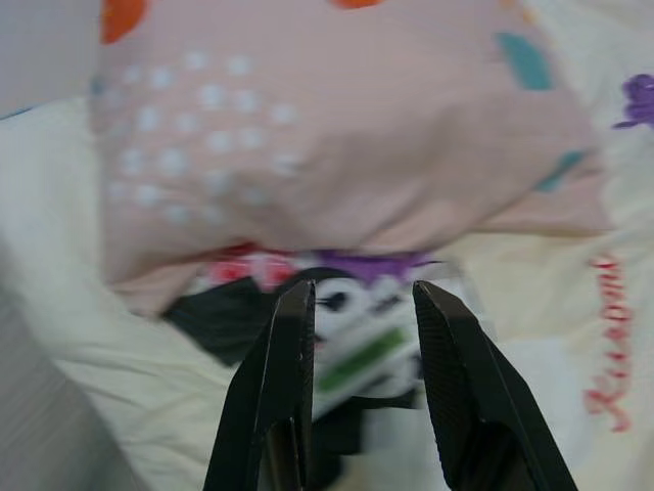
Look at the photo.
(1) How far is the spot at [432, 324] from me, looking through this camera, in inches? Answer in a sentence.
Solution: The camera is separated from the spot at [432, 324] by 3.9 in.
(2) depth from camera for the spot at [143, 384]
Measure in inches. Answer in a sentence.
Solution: Looking through the camera, the spot at [143, 384] is about 12.0 in away.
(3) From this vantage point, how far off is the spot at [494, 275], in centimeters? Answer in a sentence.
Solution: Looking through the camera, the spot at [494, 275] is about 31.3 cm away.
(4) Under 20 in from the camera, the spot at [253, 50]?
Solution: Yes.
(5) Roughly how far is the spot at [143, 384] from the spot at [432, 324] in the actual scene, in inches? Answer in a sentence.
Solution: The direct distance between the spot at [143, 384] and the spot at [432, 324] works out to 10.9 in.
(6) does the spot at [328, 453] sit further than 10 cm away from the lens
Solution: Yes.
